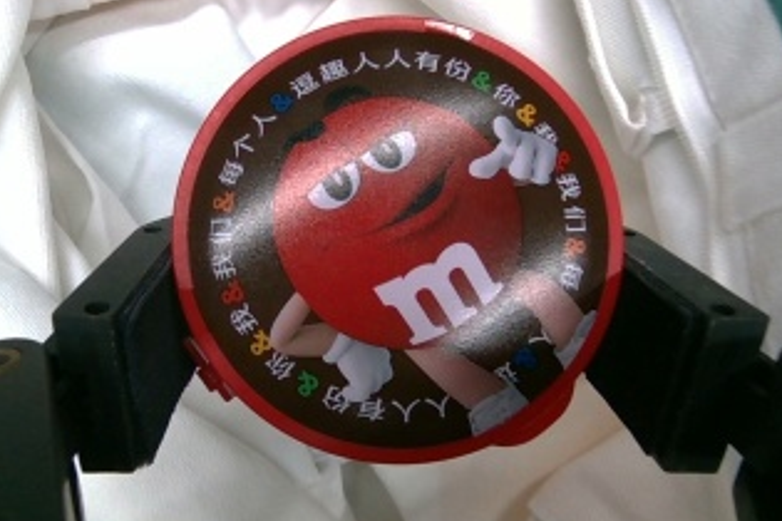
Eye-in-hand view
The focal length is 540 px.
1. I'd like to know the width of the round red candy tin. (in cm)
~6.8 cm
